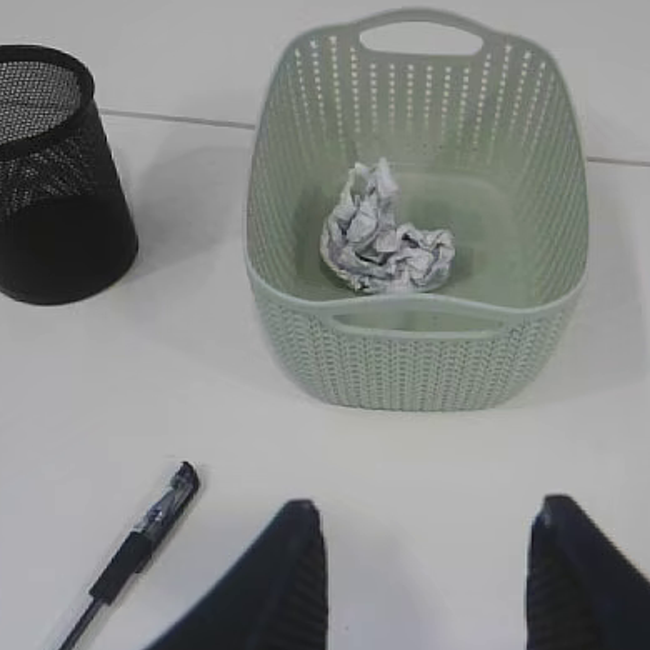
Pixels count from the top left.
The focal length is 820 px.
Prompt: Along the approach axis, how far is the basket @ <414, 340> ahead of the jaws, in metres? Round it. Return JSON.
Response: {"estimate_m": 0.21}

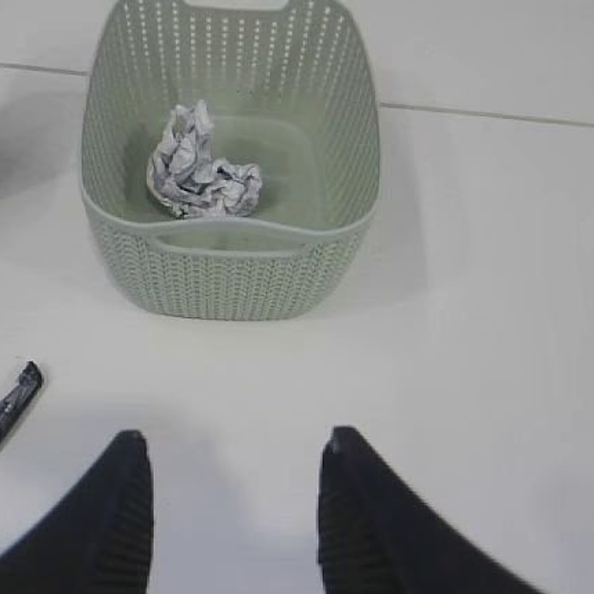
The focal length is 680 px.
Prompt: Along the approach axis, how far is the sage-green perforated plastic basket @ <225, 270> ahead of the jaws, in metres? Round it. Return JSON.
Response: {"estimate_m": 0.21}

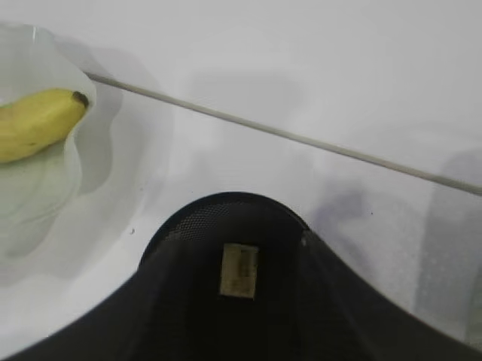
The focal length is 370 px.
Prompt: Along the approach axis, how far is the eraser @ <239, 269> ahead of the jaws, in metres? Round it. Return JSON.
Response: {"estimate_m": 0.09}

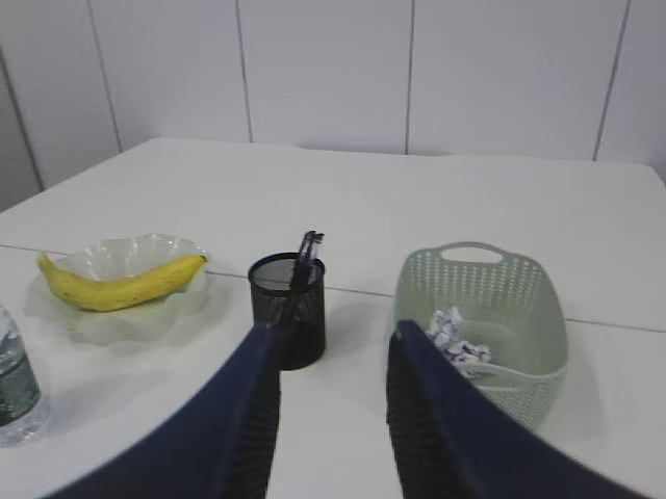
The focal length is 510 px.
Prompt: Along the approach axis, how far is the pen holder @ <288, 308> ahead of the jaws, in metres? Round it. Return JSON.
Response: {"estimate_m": 0.34}

